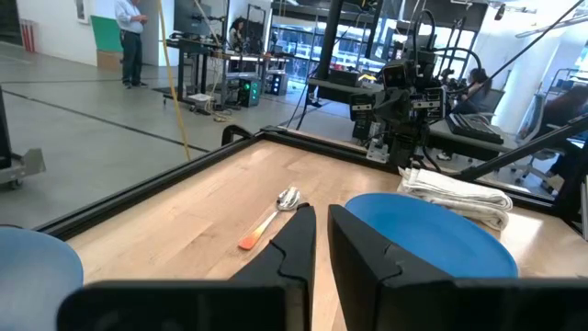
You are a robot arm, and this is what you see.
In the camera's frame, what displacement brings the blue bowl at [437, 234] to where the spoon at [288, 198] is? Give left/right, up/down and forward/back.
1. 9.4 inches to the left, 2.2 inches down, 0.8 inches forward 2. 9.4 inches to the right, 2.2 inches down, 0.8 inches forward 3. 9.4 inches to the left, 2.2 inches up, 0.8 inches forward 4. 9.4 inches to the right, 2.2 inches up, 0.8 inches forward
3
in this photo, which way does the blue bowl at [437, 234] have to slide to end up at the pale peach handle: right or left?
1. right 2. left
2
